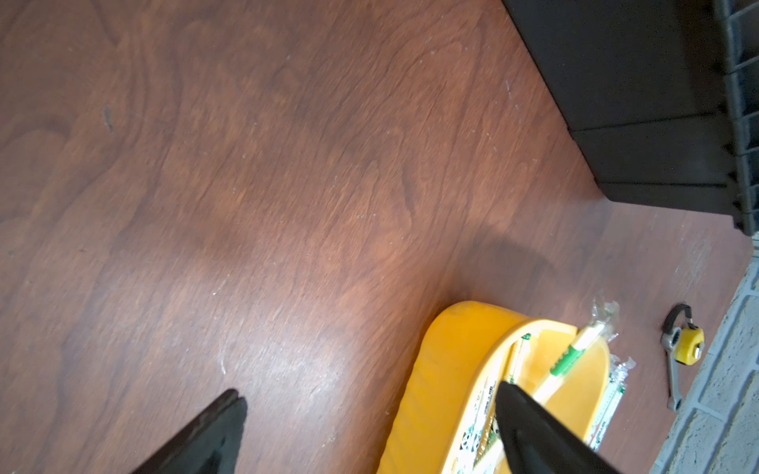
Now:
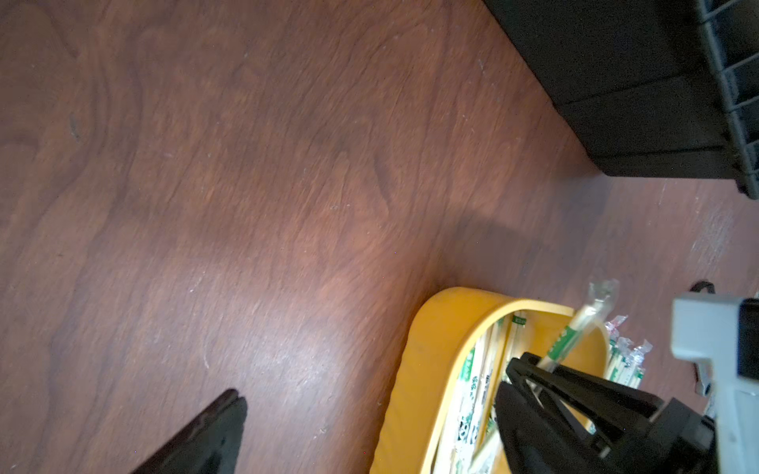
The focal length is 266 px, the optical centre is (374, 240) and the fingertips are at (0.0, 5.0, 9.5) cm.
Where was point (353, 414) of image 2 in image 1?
[361, 423]
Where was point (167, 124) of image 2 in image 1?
[204, 121]
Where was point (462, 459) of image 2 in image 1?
[463, 467]
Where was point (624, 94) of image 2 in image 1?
[638, 127]
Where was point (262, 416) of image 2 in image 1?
[273, 423]
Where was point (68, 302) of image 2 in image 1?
[86, 301]
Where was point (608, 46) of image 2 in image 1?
[630, 81]
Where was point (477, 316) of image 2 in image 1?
[497, 332]
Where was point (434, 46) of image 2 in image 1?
[467, 64]
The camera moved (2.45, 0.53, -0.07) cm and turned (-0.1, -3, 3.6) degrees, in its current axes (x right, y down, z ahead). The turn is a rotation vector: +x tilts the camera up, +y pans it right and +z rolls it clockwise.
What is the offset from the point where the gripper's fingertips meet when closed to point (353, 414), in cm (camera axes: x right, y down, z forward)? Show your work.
In image 1: (361, 423)
Lens distortion: small
With the camera's turn undone = (361, 423) rotated by (0.1, 3, -3.6) degrees = (386, 422)
Shift in x = 386 − 353 = 33 px
Pixels from centre = 386 − 374 = 12 px
Depth = (focal length × move right − pixels from centre × move ahead) / shift = (266 × 2.45 − 12 × (-0.07)) / 33 = (651.7 − (-0.84)) / 33 = 652.54 / 33 = 19.8 cm
Right of the camera ≈ -1.6 cm
Down from the camera ≈ 12.1 cm
Offset = (right, down, depth) − fingertips = (-1.6, 12.1, 19.8) − (0.0, 5.0, 9.5) = (-1.6, 7.1, 10.3) cm
Between the fingers? no
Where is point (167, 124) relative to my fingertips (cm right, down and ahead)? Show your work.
In image 1: (204, 121)
Lens distortion: small
With the camera's turn undone = (204, 121) rotated by (0.1, 3, -3.6) degrees = (216, 134)
Shift in x = 216 − 167 = 49 px
Pixels from centre = 216 − 374 = -158 px
Depth = (focal length × move right − pixels from centre × move ahead) / shift = (266 × 2.45 − (-158) × (-0.07)) / 49 = (651.7 − 11.06) / 49 = 640.64 / 49 = 13.1 cm
Right of the camera ≈ -10.2 cm
Down from the camera ≈ -5.4 cm
Offset = (right, down, depth) − fingertips = (-10.2, -5.4, 13.1) − (0.0, 5.0, 9.5) = (-10.2, -10.4, 3.6) cm
Between the fingers? no
